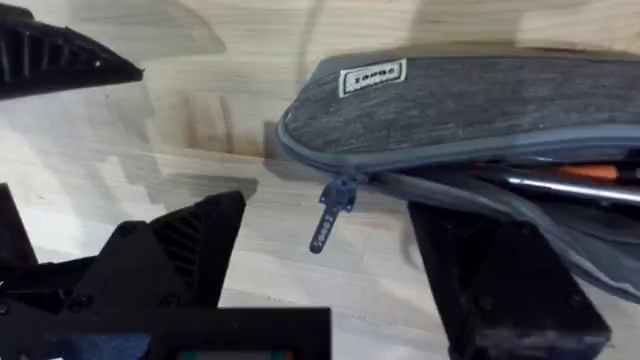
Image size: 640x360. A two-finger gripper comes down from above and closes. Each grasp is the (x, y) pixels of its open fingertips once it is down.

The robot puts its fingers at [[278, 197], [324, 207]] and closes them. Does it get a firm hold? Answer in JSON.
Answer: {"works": false, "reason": "finger_hits_object"}

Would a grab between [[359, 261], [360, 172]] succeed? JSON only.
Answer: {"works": false, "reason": "slips"}

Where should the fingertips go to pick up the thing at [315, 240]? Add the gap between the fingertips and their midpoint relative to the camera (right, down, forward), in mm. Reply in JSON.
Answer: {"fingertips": [[307, 212], [353, 223]], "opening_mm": 29, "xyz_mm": [3, 26, 221]}

